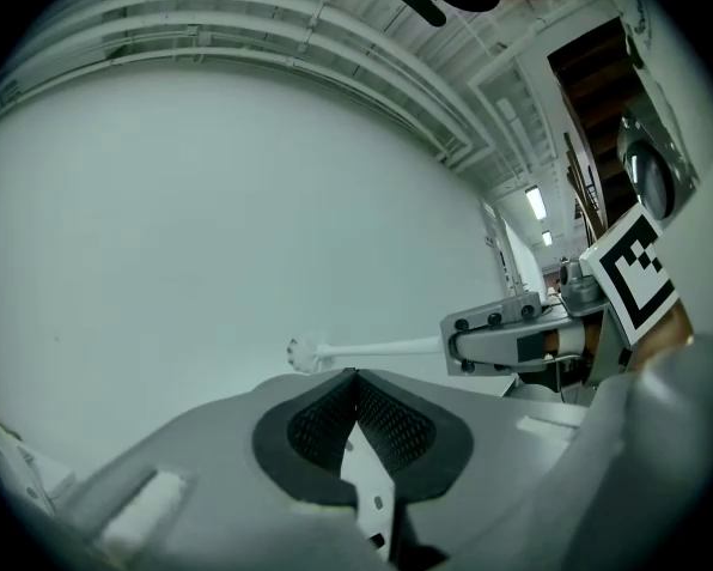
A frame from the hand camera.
What's the range from the camera to the point at (455, 187) in cm? Answer: 138.3 cm
Need depth of the point at (211, 216) from the camera. (in cm) Answer: 40.9 cm
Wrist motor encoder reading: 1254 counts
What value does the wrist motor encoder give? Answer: The wrist motor encoder reads 1254 counts.
Estimate depth: the bare white wall at (206, 218). (in cm) Answer: 40.1 cm
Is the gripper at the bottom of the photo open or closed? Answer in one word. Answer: Closed
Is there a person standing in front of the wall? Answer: No, nobody is standing in front of the wall.
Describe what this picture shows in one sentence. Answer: A wide-angle view from a gripper shows its dark fingertips in front of a large pale wall, with another mechanical arm holding a white brush-like stick and a black-and-white square marker on the right.
Check: the point at (499, 204) nearer than 400 cm to camera? (yes/no) Answer: yes
